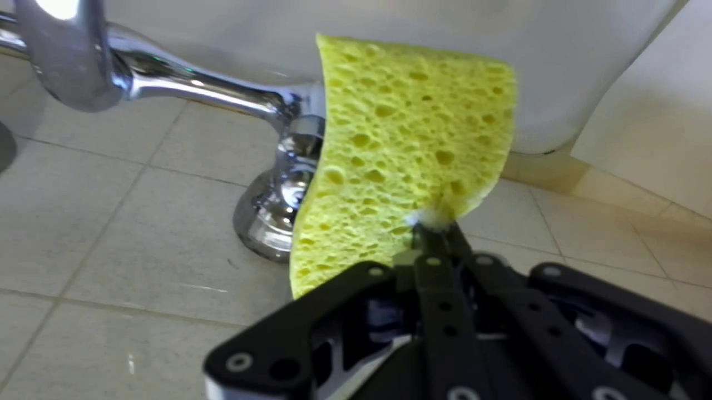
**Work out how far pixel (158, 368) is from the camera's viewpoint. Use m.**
0.190

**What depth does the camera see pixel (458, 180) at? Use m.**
0.143

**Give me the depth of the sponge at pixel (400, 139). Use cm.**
13.6

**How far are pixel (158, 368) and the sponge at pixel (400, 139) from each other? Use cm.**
15.6

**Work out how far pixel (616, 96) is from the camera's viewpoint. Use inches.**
13.6

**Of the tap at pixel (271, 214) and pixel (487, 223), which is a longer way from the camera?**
pixel (487, 223)

